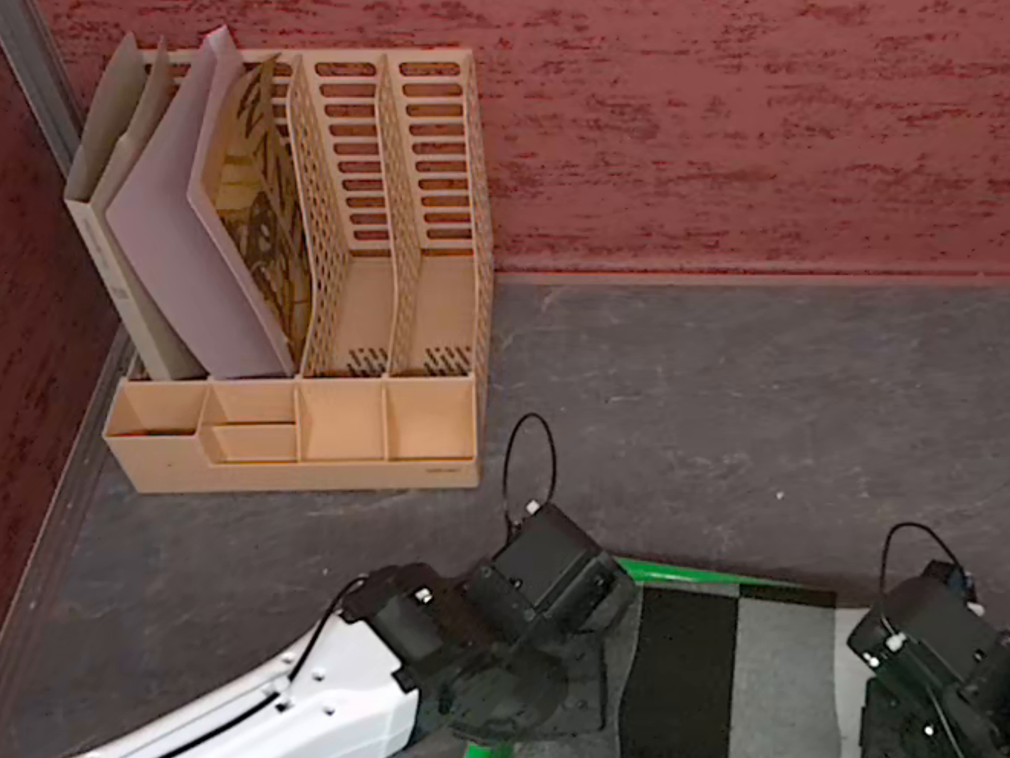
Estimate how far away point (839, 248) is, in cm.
124.0
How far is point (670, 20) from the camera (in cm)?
101.4
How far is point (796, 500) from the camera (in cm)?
105.0
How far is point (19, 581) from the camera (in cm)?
104.7
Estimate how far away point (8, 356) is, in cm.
101.9
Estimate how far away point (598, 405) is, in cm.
113.0
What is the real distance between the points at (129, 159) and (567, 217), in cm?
45.9
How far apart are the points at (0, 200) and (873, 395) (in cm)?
85.3
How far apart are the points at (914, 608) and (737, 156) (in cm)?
64.9
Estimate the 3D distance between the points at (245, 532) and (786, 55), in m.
0.676
